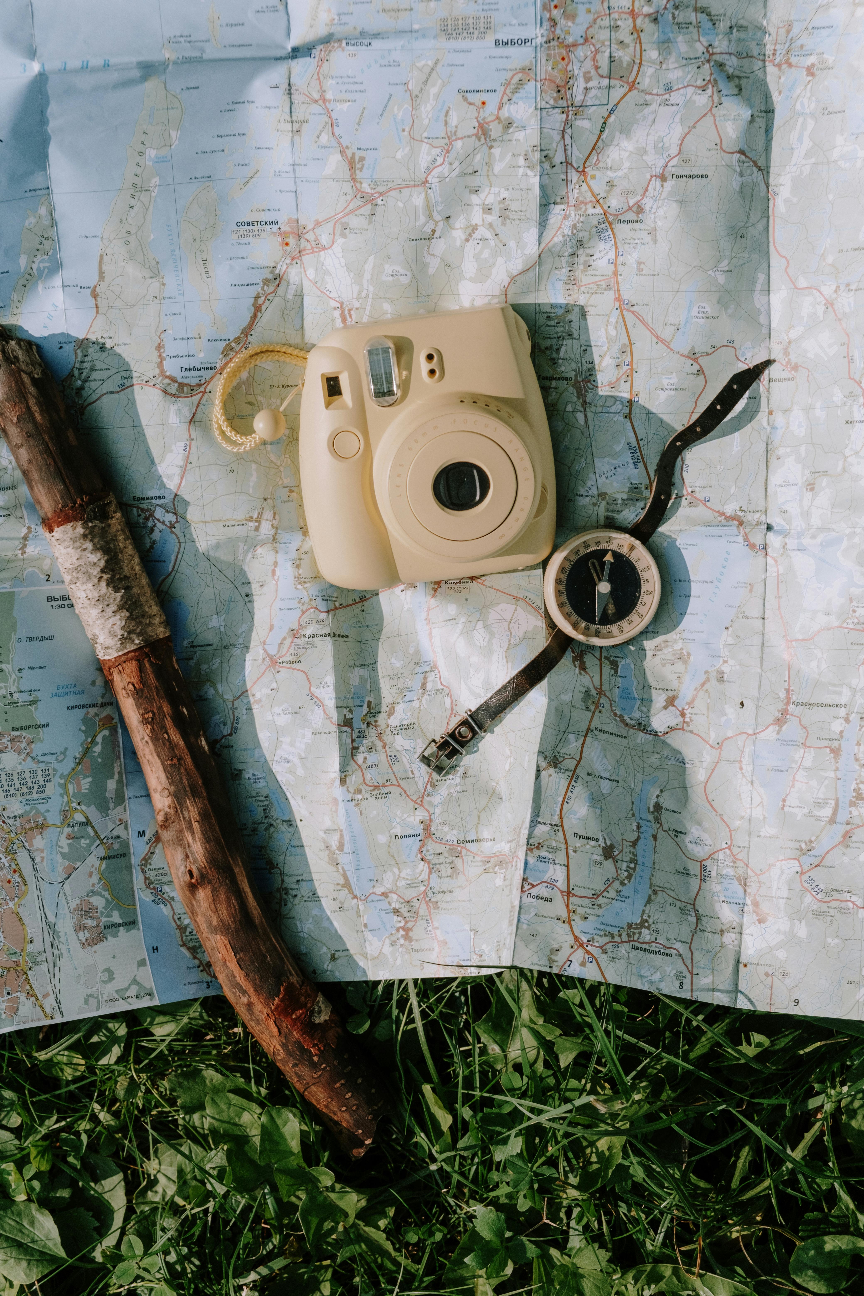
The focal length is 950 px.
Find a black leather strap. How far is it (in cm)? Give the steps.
Position in the image: (564, 640)
Edges: (439, 773), (762, 360)
Span in the image = √((762 - 439)² + (773 - 360)²) = 524 px
Real span ≈ 23.3 cm
Depth = focal length · real span / span in the image = 950 · 23.3 / 524 = 42.2 cm
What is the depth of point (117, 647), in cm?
40.6
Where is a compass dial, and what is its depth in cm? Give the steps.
Position in the image: (601, 587)
Edges: (543, 578), (659, 595)
Span in the image = √((659 - 543)² + (595 - 578)²) = 117 px
Real span ≈ 5.1 cm
Depth = focal length · real span / span in the image = 950 · 5.1 / 117 = 41.4 cm
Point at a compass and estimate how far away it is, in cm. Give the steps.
Position in the image: (595, 582)
Edges: (443, 773), (770, 360)
Span in the image = √((770 - 443)² + (773 - 360)²) = 527 px
Real span ≈ 23.0 cm
Depth = focal length · real span / span in the image = 950 · 23.0 / 527 = 41.5 cm
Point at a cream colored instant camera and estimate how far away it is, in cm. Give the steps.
Position in the image: (426, 451)
Edges: (406, 578), (450, 311)
Span in the image = √((450 - 406)² + (578 - 311)²) = 271 px
Real span ≈ 11.1 cm
Depth = focal length · real span / span in the image = 950 · 11.1 / 271 = 38.9 cm
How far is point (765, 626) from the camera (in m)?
0.421
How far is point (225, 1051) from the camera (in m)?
0.444
